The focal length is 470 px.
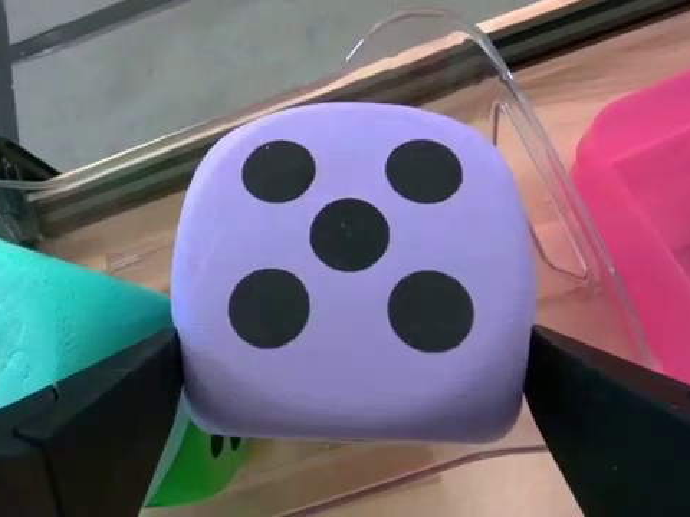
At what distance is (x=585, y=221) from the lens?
25.1 centimetres

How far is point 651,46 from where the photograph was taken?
29.1cm

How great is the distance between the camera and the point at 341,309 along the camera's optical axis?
3.73 inches

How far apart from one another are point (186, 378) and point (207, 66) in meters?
1.433

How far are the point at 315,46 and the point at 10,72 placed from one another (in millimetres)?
1006

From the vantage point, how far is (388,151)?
104mm

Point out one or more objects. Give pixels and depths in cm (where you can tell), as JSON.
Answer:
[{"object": "clear plastic container wall", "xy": [536, 171]}, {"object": "pink tray", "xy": [687, 246], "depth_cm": 25.8}]

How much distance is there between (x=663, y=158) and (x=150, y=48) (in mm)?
1487

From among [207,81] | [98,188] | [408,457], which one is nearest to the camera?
[408,457]

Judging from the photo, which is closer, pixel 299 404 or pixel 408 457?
pixel 299 404

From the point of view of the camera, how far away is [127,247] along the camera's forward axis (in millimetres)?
285

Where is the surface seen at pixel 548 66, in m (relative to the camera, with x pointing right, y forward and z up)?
(0.124, 0.295, 0.118)

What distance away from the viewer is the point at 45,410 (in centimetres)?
6.2

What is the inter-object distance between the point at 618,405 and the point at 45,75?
1.771 meters

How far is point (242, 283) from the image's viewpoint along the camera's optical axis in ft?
0.314

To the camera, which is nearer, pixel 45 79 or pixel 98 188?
pixel 98 188

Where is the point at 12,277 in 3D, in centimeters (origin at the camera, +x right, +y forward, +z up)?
(-8.5, 11.2, -0.5)

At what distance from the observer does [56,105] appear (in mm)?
1370
